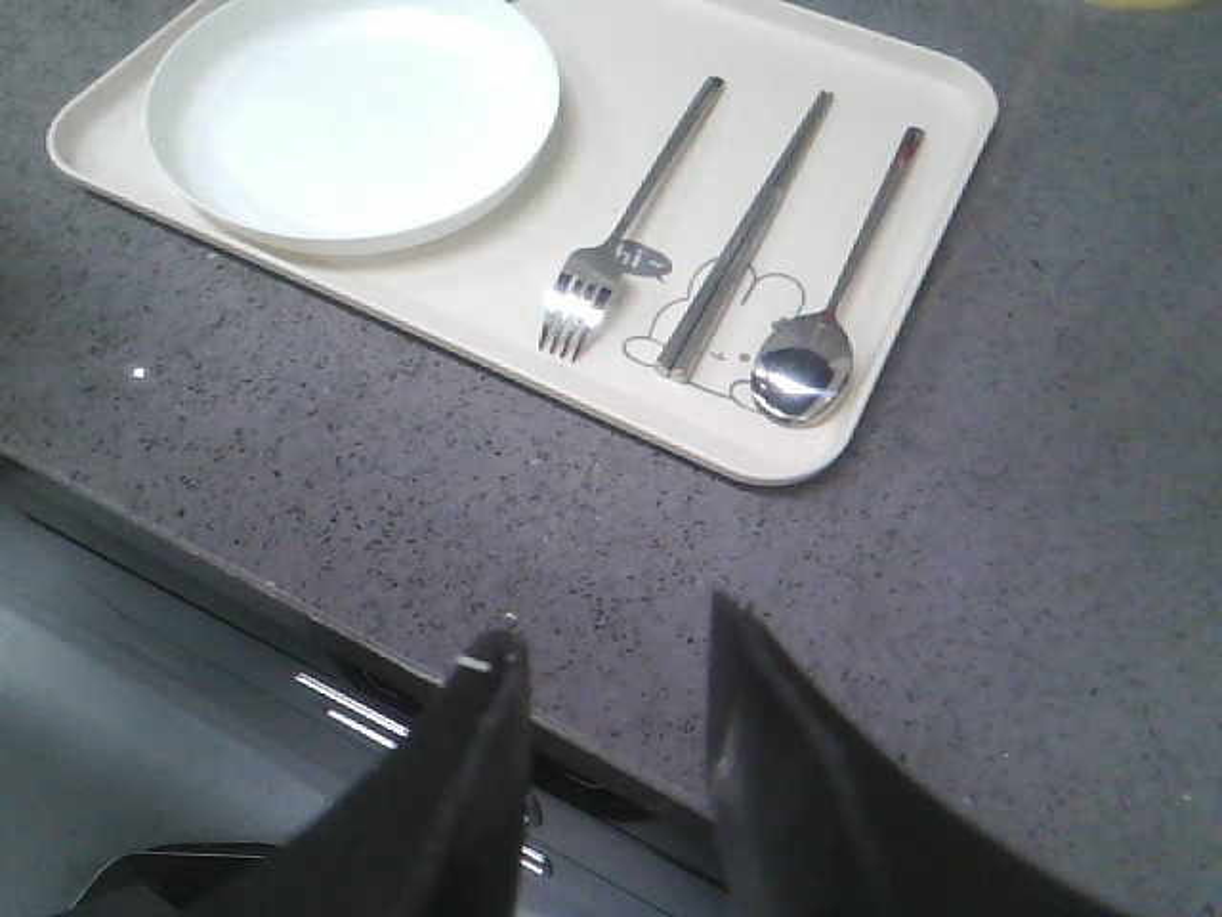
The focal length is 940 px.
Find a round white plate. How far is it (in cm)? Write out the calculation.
Position in the image: (329, 125)
Opposite edges: (147, 127), (550, 127)
Size in pixels = 550 - 147 = 403 px
Actual size: about 17.7 cm
Depth = focal length * actual size / size in pixels = 940 * 17.7 / 403 = 41.3 cm
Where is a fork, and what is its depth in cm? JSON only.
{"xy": [579, 297], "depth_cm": 38.1}
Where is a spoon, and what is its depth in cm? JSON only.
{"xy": [804, 362], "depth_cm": 36.5}
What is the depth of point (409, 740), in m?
0.086
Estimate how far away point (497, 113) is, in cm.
44.1
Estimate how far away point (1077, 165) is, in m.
0.442
